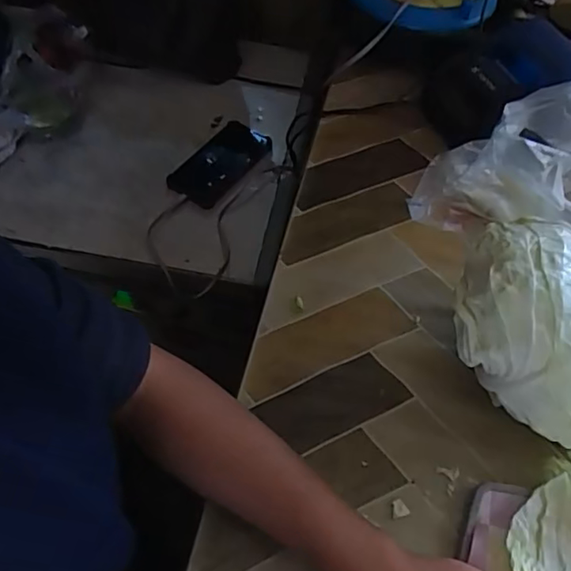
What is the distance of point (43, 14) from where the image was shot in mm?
911

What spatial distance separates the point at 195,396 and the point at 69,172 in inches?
21.65

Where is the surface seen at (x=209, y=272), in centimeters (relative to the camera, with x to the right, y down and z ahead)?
(-9.9, -1.7, 74.6)

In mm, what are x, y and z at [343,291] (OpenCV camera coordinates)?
(52, 5, 514)

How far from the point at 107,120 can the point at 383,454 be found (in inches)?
25.96

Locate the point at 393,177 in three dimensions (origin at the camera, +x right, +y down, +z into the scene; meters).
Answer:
(0.113, -0.113, 0.596)

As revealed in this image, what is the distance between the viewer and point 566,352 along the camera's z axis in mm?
363

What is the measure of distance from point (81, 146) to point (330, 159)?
413 mm

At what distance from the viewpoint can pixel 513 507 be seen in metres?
0.39

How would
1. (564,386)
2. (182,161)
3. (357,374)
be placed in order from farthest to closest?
(182,161), (357,374), (564,386)

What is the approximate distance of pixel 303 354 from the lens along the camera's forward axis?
47.5 centimetres

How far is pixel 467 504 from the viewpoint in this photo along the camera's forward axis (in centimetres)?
41.3

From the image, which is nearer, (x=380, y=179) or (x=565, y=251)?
(x=565, y=251)

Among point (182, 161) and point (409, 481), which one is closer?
point (409, 481)

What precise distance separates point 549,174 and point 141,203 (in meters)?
0.54

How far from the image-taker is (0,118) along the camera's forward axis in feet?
2.68

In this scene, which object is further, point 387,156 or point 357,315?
point 387,156

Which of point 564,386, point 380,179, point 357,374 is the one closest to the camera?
point 564,386

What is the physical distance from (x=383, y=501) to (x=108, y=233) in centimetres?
52.0

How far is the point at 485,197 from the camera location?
50.7 centimetres

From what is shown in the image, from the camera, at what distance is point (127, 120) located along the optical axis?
863 mm

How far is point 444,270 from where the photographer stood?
1.748 feet

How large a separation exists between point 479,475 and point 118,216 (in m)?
0.57
